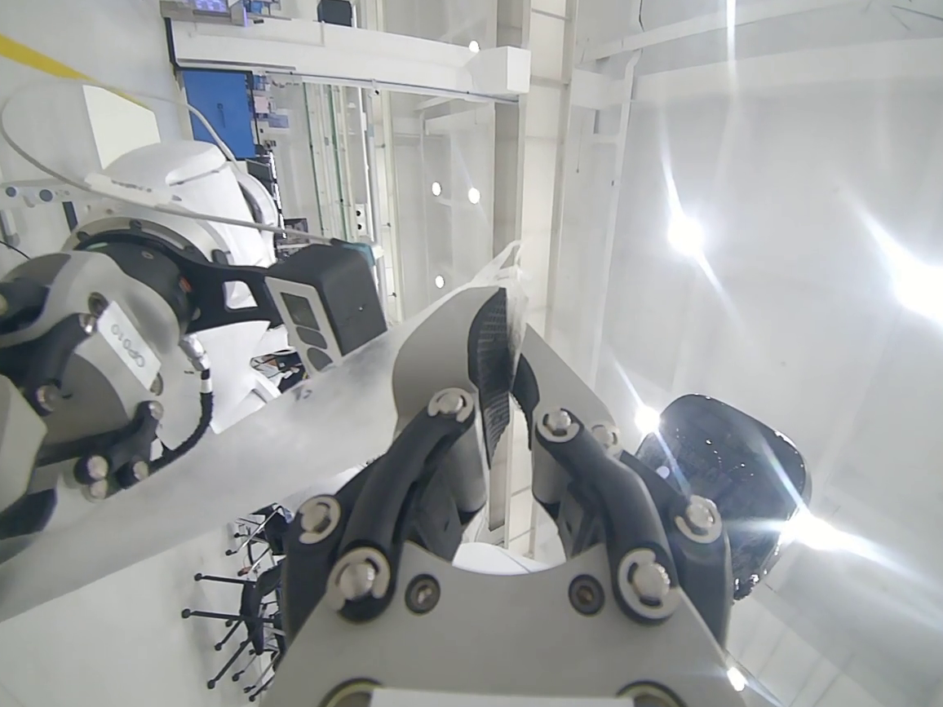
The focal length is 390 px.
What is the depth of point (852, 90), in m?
3.15
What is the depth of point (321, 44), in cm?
463.3
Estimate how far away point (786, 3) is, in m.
3.29
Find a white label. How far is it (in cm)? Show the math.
Pixel: (117, 329)
Opposite edges: (103, 312), (155, 377)
Size in pixels = √((155 − 103)² + (377 − 312)²) = 83 px
Actual size ≈ 3.2 cm
Depth = focal length × actual size ÷ size in pixels = 390 × 3.2 ÷ 83 = 15.0 cm
